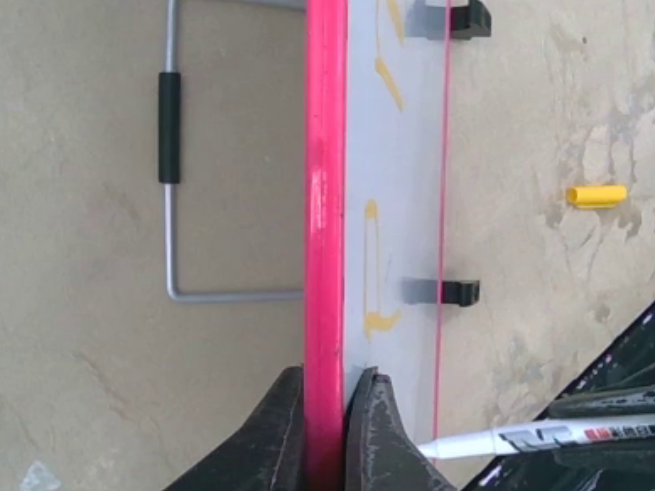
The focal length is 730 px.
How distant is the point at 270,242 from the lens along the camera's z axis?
15.02 inches

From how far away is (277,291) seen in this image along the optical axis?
15.14 inches

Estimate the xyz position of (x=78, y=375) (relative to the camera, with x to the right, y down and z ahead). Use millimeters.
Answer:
(-118, 62, 350)

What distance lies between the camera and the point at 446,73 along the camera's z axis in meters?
0.41

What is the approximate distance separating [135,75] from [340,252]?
0.877ft

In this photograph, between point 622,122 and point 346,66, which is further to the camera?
point 622,122

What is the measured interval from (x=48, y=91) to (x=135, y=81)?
0.04 m

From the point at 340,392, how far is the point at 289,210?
10.85 inches

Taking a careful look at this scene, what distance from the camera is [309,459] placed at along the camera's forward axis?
106mm

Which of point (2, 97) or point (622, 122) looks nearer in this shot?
point (2, 97)

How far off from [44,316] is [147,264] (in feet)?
0.17

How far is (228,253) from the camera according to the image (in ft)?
1.23

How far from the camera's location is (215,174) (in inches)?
14.44

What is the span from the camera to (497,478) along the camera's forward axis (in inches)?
17.85

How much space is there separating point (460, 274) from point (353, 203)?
1.056 ft

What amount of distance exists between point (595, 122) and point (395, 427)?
0.41 m

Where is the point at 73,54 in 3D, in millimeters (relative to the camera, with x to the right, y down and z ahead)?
(-114, -86, 337)

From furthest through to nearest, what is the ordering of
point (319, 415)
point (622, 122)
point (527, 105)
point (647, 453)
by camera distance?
point (622, 122) > point (527, 105) > point (647, 453) > point (319, 415)

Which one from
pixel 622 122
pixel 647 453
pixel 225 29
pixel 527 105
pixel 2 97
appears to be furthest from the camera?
pixel 622 122

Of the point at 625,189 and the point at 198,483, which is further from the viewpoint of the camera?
the point at 625,189

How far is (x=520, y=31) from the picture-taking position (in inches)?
17.03

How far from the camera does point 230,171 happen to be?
1.213 ft

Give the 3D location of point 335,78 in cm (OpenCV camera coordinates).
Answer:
(0.1, -2.4, 10.7)
